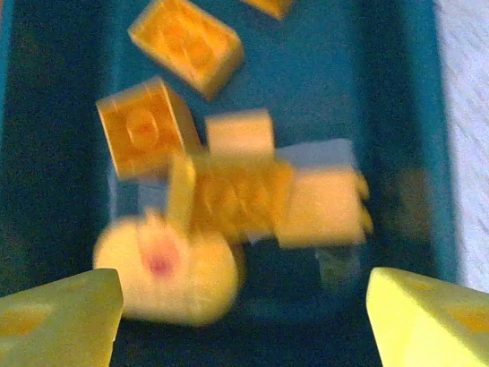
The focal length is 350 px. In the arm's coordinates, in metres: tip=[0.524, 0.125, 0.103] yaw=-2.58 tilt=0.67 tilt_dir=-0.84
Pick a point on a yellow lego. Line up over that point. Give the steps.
Yellow lego: at (175, 31)
Where the gripper would land: (265, 257)
Offset right in the image ≈ -0.041 m
Offset up in the image ≈ 0.111 m
Image right, in the arm's axes = (cos(yaw), sin(yaw)) = (cos(-2.58), sin(-2.58)) = (-0.846, -0.533)
Image up, in the arm's axes = (-sin(yaw), cos(yaw)) = (0.533, -0.846)
Move = offset right × image right + offset up × image up = -0.041 × (-0.846, -0.533) + 0.111 × (0.533, -0.846) = (0.094, -0.072) m
Goal = tip + move = (0.524, 0.125) + (0.094, -0.072) = (0.618, 0.053) m
Length of the move = √(0.094² + (-0.072)²) = 0.118 m
Already lined up (within 0.02 m)? 0.118 ≥ 0.02, so no
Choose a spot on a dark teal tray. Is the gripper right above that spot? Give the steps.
Dark teal tray: at (347, 69)
Where the gripper would land: (265, 257)
Offset right in the image ≈ 0.044 m
Offset up in the image ≈ 0.094 m
Image right, in the arm's axes = (cos(yaw), sin(yaw)) = (cos(-2.58), sin(-2.58)) = (-0.846, -0.533)
Image up, in the arm's axes = (-sin(yaw), cos(yaw)) = (0.533, -0.846)
Move = offset right × image right + offset up × image up = 0.044 × (-0.846, -0.533) + 0.094 × (0.533, -0.846) = (0.013, -0.103) m
Goal = tip + move = (0.524, 0.125) + (0.013, -0.103) = (0.537, 0.022) m
Length of the move = √(0.013² + (-0.103)²) = 0.104 m
Lined up (within 0.02 m)? 0.104 ≥ 0.02, so no
